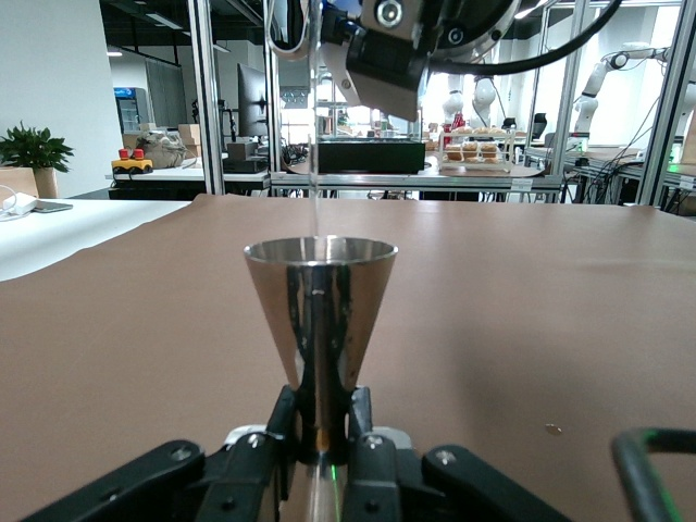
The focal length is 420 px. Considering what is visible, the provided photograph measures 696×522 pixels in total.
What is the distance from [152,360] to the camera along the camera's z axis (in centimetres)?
37.7

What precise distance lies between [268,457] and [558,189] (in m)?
1.838

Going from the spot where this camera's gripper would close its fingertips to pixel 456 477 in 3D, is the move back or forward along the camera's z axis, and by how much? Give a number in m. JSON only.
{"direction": "back", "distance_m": 0.062}

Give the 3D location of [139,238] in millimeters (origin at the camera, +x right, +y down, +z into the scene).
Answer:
(-390, -50, 774)

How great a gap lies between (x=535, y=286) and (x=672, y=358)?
18.8 centimetres

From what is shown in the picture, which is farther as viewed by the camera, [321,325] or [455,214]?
[455,214]

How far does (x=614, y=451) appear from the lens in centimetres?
27.4

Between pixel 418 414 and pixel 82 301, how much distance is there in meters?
0.424

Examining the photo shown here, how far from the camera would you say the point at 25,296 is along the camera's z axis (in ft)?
1.692

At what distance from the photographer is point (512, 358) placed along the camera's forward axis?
1.259ft

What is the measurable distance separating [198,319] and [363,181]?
4.443ft

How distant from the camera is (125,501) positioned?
96 mm

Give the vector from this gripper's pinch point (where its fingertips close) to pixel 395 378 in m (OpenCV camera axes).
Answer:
(0.047, 0.033, 0.188)

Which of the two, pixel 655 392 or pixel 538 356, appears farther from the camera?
pixel 538 356

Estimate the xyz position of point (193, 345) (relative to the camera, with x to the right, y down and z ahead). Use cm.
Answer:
(-15.2, 7.6, 40.3)

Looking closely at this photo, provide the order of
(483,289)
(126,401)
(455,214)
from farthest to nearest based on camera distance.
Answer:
(455,214)
(483,289)
(126,401)

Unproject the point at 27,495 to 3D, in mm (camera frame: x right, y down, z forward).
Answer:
(-185, 131, 240)

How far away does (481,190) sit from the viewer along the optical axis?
5.654 feet

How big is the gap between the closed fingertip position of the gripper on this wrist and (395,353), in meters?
0.234

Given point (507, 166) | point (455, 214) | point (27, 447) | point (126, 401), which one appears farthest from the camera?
point (507, 166)

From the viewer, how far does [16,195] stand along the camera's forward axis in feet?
3.391

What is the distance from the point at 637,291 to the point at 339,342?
21.88 inches

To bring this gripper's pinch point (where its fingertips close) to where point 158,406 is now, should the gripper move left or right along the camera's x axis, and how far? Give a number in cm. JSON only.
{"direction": "left", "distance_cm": 13.6}

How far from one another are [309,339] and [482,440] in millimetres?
218

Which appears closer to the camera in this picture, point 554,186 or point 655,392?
point 655,392

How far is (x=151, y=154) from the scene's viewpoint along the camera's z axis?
190.7 cm

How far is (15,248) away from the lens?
726mm
